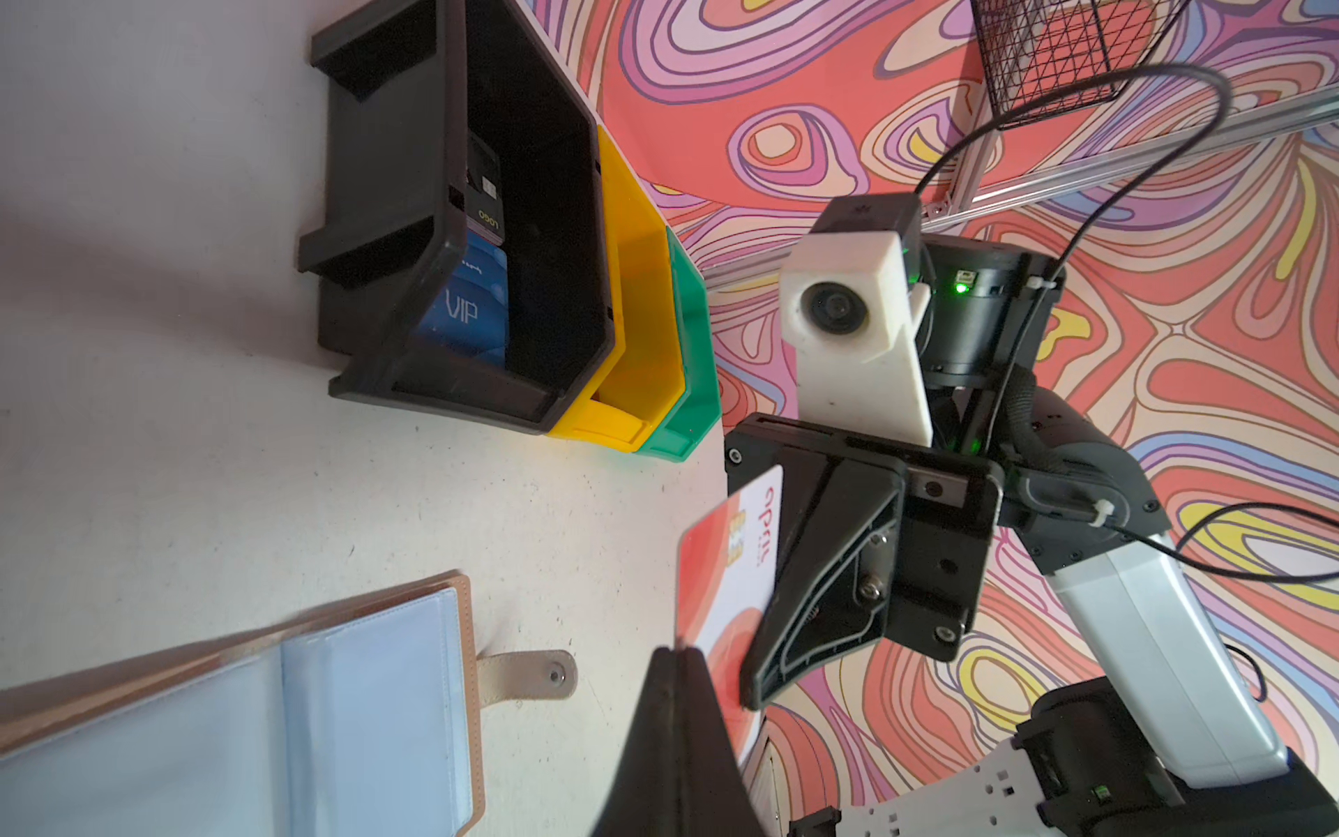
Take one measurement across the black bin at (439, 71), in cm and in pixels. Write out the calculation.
Actual span ≈ 13.4 cm
Edge pixels: (326, 216), (602, 216)
Apparent span = 602 - 326 = 276 px
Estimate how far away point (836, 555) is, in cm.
14.3
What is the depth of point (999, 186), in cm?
77.2
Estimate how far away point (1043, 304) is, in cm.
21.0
